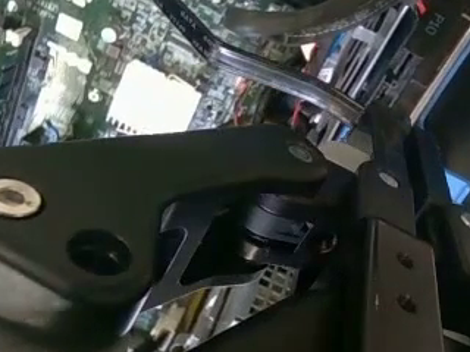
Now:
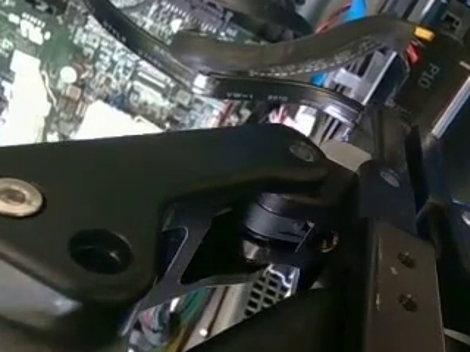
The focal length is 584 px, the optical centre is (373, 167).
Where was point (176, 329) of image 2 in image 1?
hidden
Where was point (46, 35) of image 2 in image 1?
out of view
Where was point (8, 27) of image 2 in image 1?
out of view
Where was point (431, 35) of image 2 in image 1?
out of view
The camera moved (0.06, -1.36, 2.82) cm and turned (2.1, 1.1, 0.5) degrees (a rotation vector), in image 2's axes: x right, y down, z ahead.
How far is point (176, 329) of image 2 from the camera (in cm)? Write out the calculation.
Same point in image 1: hidden, so can't triangulate
Depth: about 29.3 cm
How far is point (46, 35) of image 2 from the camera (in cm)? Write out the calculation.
Same point in image 1: out of view, so can't triangulate
Depth: about 29.3 cm
